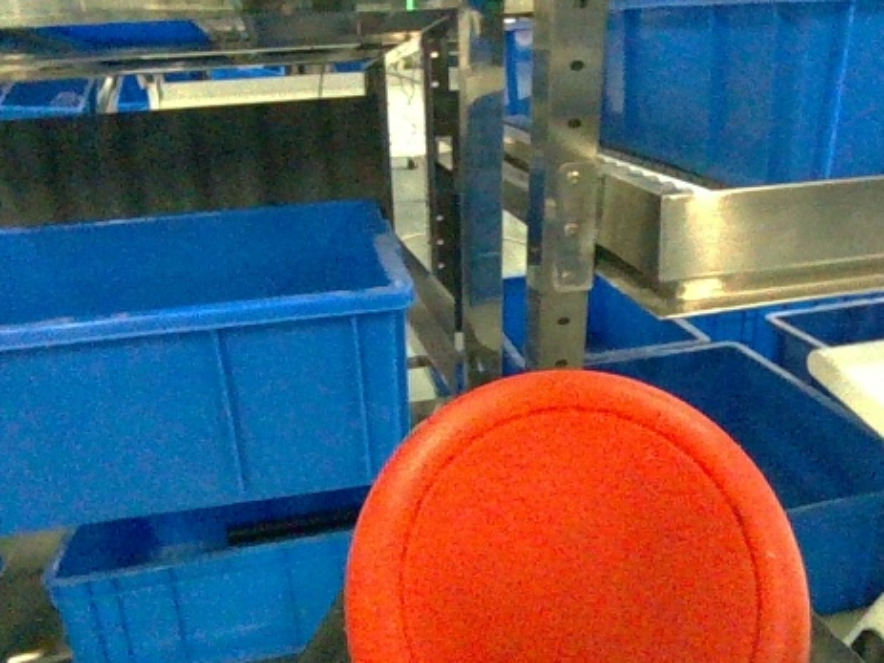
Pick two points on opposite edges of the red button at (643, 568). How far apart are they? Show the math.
True span ~ 4.0 cm
Edges: (348, 568), (804, 568)
Apparent span = 804 - 348 = 456 px
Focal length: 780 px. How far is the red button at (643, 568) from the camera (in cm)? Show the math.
Depth = focal length * true span / apparent span = 780 * 4.0 / 456 = 6.8 cm
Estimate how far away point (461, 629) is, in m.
0.07
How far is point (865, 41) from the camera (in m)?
0.58
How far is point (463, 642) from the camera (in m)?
0.07
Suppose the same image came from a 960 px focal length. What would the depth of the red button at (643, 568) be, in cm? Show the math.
Depth = focal length * true span / apparent span = 960 * 4.0 / 456 = 8.4 cm
